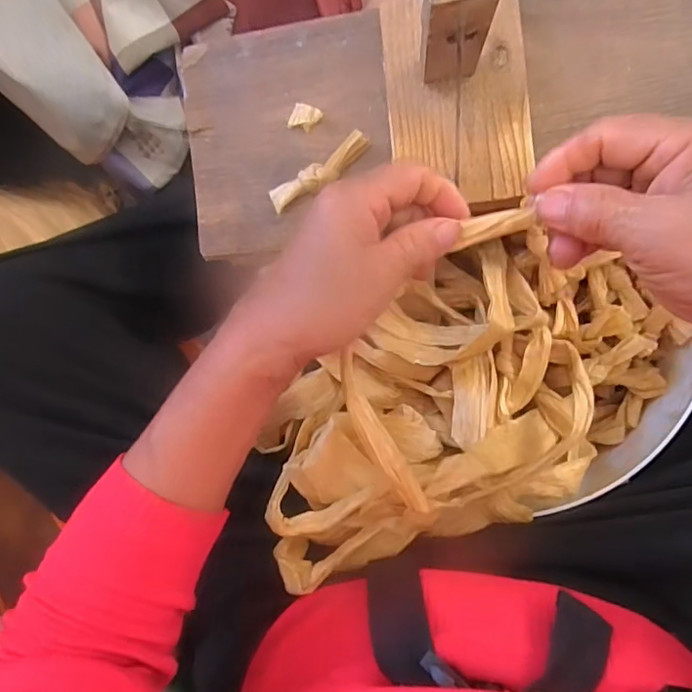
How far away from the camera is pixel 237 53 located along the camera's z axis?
0.393 m

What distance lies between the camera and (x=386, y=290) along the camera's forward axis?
25.5cm

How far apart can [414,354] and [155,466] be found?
0.634 ft

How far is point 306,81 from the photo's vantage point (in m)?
0.384

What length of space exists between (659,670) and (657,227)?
225mm

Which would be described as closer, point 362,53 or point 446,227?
point 446,227

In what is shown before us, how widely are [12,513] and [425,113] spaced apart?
47.8 cm

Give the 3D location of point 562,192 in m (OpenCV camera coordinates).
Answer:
(0.102, -0.072, 0.256)

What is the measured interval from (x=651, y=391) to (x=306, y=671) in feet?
1.019

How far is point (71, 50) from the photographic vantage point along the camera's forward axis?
53.2 cm

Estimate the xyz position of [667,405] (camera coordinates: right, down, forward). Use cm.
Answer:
(23.2, 4.3, 39.4)

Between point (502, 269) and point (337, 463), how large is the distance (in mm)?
178

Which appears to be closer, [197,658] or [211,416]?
[211,416]

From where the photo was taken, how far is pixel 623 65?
35.9 centimetres

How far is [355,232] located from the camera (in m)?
0.249

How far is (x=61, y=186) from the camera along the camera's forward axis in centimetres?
71.2

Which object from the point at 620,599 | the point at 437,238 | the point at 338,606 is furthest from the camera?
the point at 620,599

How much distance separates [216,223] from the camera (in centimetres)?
38.5

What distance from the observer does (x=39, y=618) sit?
25.4 centimetres

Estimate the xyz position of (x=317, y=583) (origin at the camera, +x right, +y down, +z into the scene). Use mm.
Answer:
(-18, 151, 346)

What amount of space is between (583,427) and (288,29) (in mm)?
341

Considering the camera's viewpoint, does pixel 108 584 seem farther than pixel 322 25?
No

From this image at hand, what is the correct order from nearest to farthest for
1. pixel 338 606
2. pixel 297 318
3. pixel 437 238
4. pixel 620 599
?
1. pixel 297 318
2. pixel 437 238
3. pixel 338 606
4. pixel 620 599
